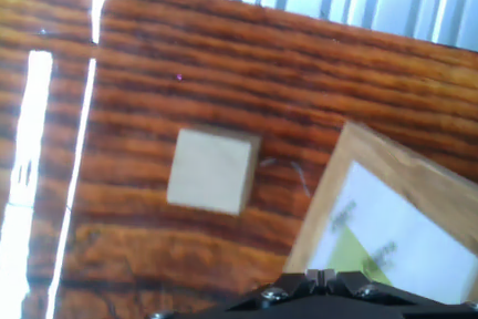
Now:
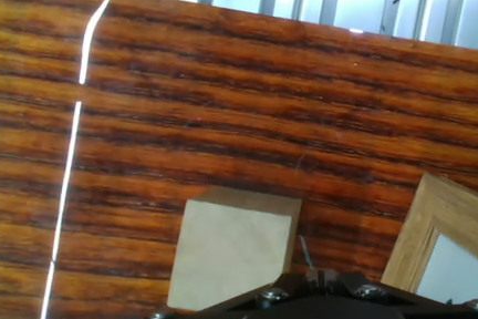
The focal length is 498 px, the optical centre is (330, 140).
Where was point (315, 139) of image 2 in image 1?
[271, 92]
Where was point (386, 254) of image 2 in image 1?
[319, 177]
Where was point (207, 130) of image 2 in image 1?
[193, 83]
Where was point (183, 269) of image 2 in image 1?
[176, 176]
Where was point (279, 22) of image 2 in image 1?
[247, 6]
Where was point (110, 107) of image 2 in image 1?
[121, 64]
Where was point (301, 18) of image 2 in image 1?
[262, 2]
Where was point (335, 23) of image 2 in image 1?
[287, 8]
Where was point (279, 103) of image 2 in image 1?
[245, 66]
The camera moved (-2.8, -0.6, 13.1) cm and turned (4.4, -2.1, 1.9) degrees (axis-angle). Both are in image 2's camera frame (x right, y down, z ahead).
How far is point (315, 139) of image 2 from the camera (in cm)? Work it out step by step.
Same point in image 1: (271, 92)
Lens distortion: small
Without the rotation = (271, 92) rotated by (-4.4, 2.1, -1.9) degrees = (289, 132)
Shift in x = 289 - 315 = -26 px
Pixels from centre = 289 - 330 = -41 px
Depth = (focal length * move right - pixels from centre * move ahead) / shift = (498 * (-2.8) - (-41) * 13.1) / (-26) = (-1394.4 - (-537.1)) / (-26) = -857.3 / (-26) = 33.0 cm
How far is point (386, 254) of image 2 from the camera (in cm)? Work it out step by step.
Same point in image 1: (319, 177)
Lens distortion: small
Without the rotation = (319, 177) rotated by (-4.4, 2.1, -1.9) degrees = (339, 216)
Shift in x = 339 - 386 = -47 px
Pixels from centre = 339 - 330 = 9 px
Depth = (focal length * move right - pixels from centre * move ahead) / shift = (498 * (-2.8) - 9 * 13.1) / (-47) = (-1394.4 - 117.9) / (-47) = -1512.3 / (-47) = 32.2 cm
